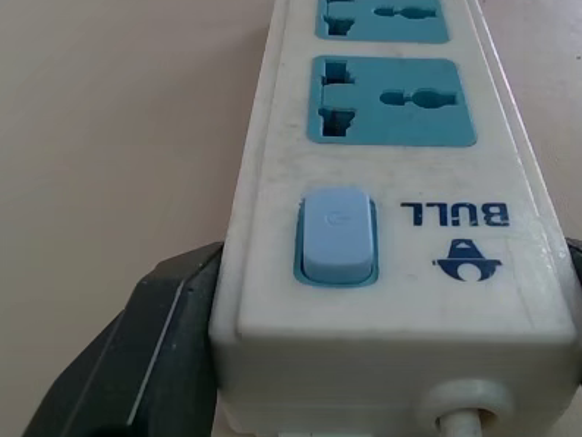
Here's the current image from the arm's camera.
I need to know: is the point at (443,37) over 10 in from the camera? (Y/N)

N

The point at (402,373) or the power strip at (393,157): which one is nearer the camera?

the point at (402,373)

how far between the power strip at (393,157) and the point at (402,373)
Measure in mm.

41 mm

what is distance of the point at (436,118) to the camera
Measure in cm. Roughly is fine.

12 cm

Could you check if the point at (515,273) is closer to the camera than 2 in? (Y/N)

N

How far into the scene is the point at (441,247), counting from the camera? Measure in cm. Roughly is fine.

9 cm

